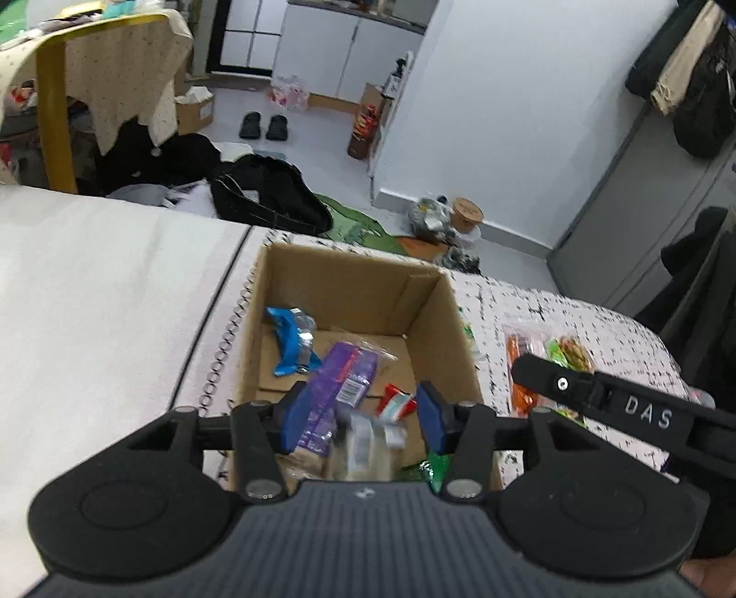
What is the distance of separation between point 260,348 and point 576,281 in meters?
1.491

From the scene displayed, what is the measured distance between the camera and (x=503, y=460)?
0.289 m

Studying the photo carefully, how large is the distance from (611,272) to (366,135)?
4.220 feet

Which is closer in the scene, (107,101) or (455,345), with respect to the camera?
(455,345)

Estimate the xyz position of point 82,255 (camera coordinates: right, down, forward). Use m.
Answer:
(-0.332, -0.059, 0.298)

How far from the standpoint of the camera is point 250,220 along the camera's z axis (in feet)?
2.837

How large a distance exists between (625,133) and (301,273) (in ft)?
5.104

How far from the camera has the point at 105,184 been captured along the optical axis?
883 millimetres

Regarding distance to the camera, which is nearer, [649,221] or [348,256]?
[348,256]

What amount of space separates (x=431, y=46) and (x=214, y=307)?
3.868ft

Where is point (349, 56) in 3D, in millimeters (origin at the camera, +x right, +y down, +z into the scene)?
(-92, -1680, 1855)

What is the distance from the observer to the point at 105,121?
0.673 meters

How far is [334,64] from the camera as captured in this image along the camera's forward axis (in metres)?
1.895

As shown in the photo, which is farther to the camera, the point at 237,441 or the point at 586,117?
the point at 586,117

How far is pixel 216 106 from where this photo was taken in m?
1.761

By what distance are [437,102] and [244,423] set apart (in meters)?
1.317

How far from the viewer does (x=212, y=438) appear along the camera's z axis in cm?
8.6

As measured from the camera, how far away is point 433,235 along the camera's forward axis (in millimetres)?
1266

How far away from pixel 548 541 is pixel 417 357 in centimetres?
27.7

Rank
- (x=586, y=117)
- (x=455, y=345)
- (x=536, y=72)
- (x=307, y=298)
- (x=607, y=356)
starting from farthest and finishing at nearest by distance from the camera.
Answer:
(x=586, y=117)
(x=536, y=72)
(x=607, y=356)
(x=307, y=298)
(x=455, y=345)

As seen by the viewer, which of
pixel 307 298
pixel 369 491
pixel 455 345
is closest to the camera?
pixel 369 491

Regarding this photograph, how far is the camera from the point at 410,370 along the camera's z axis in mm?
322

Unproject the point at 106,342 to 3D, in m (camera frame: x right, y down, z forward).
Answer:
(-0.242, 0.034, 0.253)
